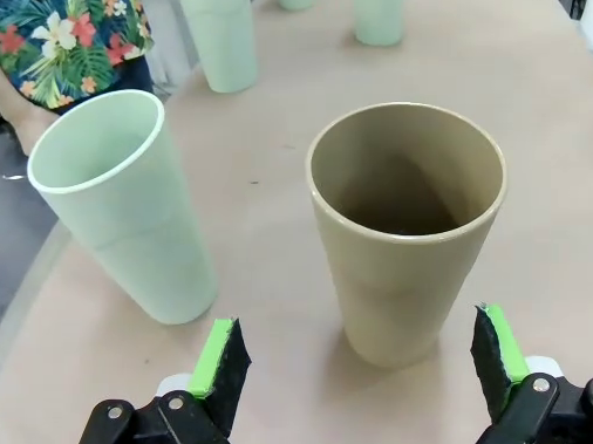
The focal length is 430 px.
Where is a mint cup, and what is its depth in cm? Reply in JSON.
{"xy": [163, 257], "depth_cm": 24.7}
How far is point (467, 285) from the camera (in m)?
0.314
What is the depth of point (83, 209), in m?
0.192
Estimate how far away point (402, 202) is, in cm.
24.6
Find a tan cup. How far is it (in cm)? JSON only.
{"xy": [408, 176], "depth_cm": 23.2}
